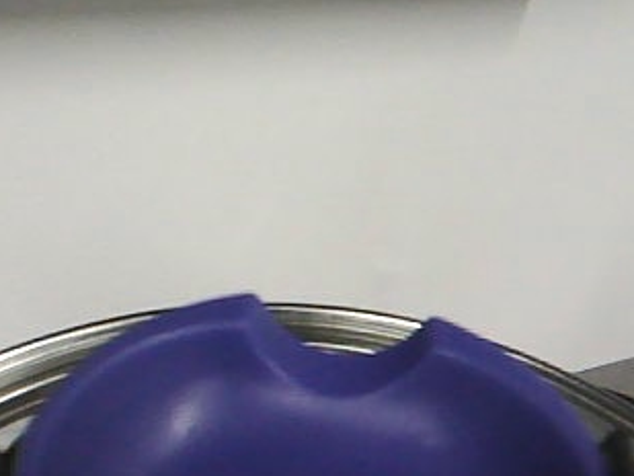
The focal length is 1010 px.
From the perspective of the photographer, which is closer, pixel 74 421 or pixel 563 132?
pixel 74 421

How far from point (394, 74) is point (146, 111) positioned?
0.456 feet

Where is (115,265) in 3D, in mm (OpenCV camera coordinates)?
(-101, 14, 510)

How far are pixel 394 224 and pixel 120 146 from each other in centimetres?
16.7

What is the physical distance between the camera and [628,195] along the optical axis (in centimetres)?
64.6

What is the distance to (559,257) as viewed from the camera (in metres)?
0.636

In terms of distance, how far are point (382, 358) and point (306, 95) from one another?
41.2cm

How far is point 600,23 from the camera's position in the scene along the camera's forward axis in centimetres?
59.4

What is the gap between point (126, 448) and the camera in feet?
0.365

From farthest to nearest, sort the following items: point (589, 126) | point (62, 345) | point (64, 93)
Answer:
point (589, 126)
point (64, 93)
point (62, 345)

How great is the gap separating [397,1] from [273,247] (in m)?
0.147

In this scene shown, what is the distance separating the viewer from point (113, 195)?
1.633 feet

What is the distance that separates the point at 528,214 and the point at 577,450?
0.517m

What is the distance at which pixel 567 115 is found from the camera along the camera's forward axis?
0.605m

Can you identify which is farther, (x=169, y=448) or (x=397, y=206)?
(x=397, y=206)

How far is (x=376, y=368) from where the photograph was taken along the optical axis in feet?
0.407

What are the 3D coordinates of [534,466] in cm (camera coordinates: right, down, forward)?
(2.4, 2.5, 11.1)

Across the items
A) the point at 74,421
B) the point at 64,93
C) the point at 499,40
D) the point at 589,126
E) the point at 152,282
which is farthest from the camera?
the point at 589,126

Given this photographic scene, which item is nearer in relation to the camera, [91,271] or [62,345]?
[62,345]

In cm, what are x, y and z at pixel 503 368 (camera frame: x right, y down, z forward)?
(2.2, 1.5, 12.0)

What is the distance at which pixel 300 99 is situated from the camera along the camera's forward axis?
1.726ft

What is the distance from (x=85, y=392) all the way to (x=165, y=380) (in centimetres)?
1.0

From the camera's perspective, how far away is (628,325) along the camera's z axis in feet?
2.241
